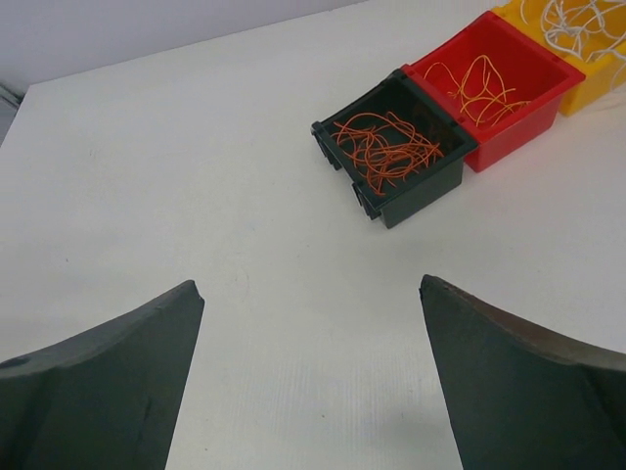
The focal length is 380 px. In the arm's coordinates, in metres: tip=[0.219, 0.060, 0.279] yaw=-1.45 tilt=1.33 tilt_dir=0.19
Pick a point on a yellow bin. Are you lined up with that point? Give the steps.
Yellow bin: pixel (601, 70)
Where the gripper would land if it went straight down: (391, 365)
Error right in the image ≈ 0.234 m
Error up in the image ≈ 0.257 m
Image right, in the arm's axes = (cos(yaw), sin(yaw)) = (cos(-1.45), sin(-1.45)) = (0.121, -0.993)
Image up, in the arm's axes = (-sin(yaw), cos(yaw)) = (0.993, 0.121)
Move = error right * image right + error up * image up = 0.234 * (0.121, -0.993) + 0.257 * (0.993, 0.121) = (0.284, -0.201) m
Target = tip + move = (0.219, 0.060) + (0.284, -0.201) = (0.503, -0.141) m
Length of the move = sqrt(0.284^2 + (-0.201)^2) = 0.348 m
Lined up (within 0.02 m)? 0.348 >= 0.02, so no
